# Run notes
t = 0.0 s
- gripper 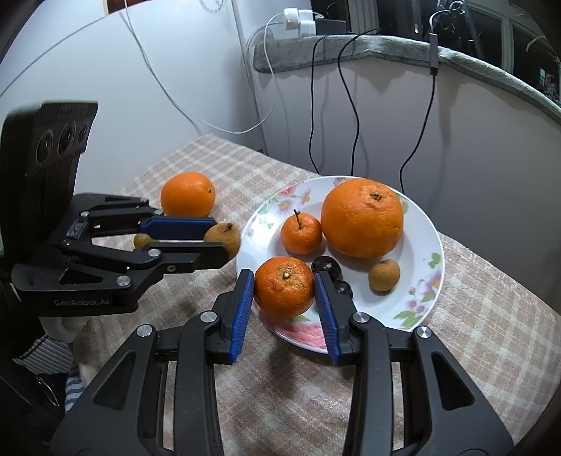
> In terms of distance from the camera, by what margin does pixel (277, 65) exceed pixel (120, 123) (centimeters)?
7.2 centimetres
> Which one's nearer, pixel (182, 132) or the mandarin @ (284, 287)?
the mandarin @ (284, 287)
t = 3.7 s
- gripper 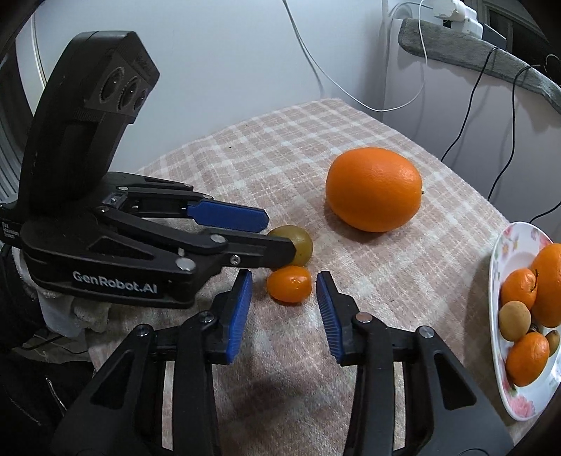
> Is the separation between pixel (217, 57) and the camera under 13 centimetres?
no
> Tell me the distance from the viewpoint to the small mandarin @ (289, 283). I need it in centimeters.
12.3 centimetres
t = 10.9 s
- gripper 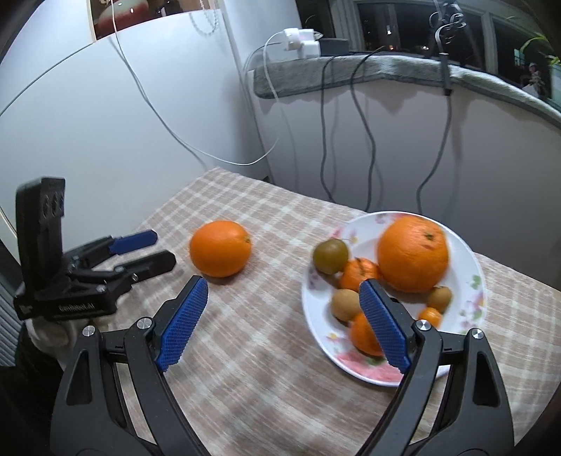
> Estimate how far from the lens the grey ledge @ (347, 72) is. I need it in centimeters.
29.8 centimetres
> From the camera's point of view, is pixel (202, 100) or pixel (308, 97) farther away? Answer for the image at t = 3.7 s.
pixel (308, 97)
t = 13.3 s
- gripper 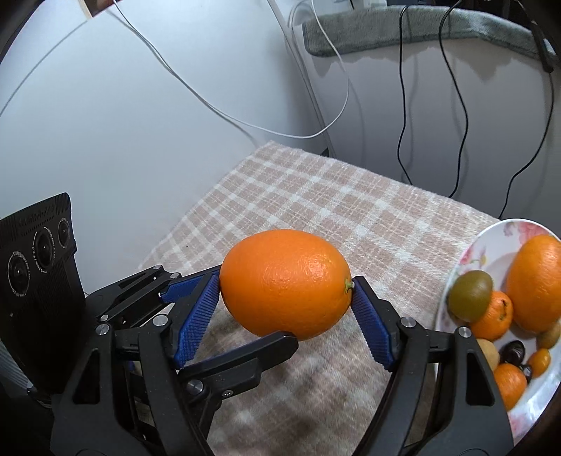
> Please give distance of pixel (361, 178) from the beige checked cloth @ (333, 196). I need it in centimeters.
4.1 centimetres
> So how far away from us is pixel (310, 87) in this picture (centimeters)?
40.7 centimetres
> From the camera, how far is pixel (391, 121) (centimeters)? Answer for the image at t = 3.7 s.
44.0 centimetres
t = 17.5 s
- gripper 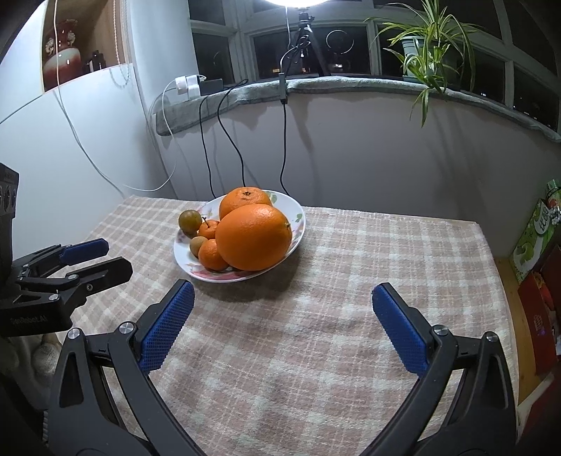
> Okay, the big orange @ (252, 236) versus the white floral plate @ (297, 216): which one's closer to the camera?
the big orange
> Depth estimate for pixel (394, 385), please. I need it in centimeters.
12.2 centimetres
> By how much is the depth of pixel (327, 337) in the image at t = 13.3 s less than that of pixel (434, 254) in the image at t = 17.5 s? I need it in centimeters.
7.4 centimetres
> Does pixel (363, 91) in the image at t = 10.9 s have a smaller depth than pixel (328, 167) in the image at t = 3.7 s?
no
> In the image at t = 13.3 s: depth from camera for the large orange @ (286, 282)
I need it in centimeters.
9.0 centimetres
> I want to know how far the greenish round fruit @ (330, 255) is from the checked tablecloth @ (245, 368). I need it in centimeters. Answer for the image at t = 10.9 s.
12.9 centimetres
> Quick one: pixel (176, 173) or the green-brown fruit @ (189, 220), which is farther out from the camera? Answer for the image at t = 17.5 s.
pixel (176, 173)
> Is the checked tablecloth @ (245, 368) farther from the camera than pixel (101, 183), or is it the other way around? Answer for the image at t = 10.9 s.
pixel (101, 183)
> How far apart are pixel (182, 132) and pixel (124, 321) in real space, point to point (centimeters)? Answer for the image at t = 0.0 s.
42.4 centimetres
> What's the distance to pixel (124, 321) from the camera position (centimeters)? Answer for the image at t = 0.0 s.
16.8 centimetres
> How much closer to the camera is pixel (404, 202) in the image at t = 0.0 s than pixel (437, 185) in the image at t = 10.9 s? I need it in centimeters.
13.7 centimetres
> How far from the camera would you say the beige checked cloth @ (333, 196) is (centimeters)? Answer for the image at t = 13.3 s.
24.0 centimetres
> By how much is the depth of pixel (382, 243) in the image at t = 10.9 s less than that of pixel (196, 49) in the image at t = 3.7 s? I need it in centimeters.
3.2 centimetres
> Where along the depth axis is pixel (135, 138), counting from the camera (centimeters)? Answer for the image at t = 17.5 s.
50.1 centimetres
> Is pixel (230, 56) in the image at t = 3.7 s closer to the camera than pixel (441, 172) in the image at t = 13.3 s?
yes
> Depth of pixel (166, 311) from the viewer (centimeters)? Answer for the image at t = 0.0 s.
17.6 centimetres
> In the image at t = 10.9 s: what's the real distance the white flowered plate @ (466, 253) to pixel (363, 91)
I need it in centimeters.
30.8 centimetres
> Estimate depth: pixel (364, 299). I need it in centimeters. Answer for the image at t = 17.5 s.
20.2 centimetres
